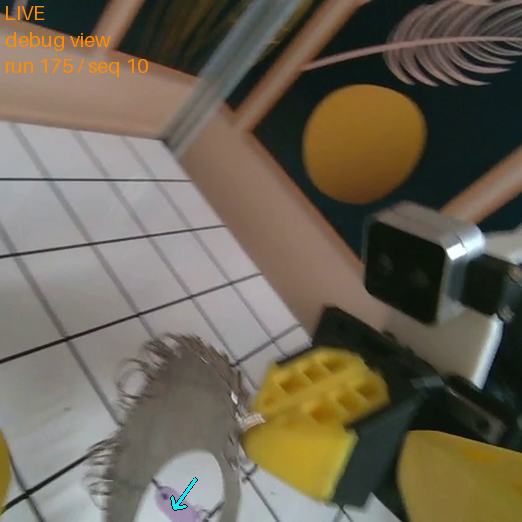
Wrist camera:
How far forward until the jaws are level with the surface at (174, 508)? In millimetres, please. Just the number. 193
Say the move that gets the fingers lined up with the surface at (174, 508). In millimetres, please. left: 22 and down: 268
